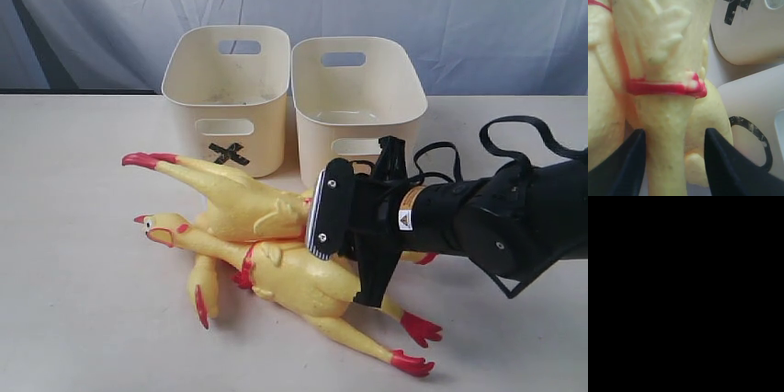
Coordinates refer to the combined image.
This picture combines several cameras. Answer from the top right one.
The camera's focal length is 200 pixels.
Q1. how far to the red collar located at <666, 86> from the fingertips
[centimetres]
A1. 3.9 centimeters

